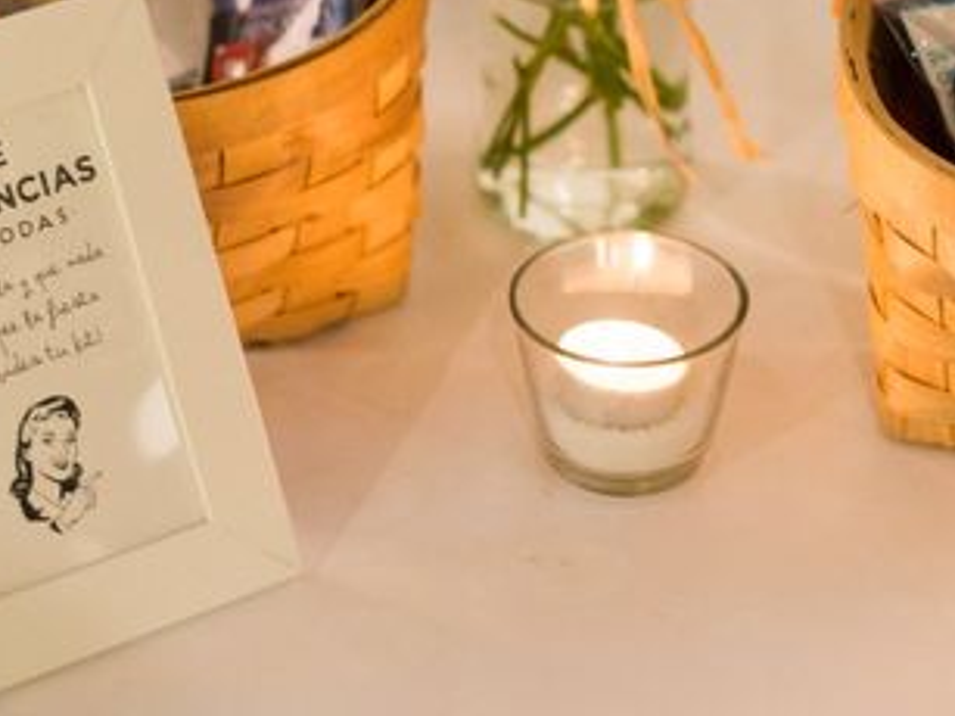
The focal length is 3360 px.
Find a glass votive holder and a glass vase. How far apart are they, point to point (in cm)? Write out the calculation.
Glass votive holder: at (626, 356), depth ~ 99.0 cm
Glass vase: at (573, 54), depth ~ 107.2 cm
Gap across the image ~ 8.8 cm
Depth gap = 107.2 - 99.0 = 8.2 cm
Distance = sqrt(gap across the image**2 + depth gap**2) = sqrt(8.8**2 + 8.2**2) = 12.0 cm
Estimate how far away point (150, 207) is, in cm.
92.0
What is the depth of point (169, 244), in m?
0.92
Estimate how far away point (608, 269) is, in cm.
100.1
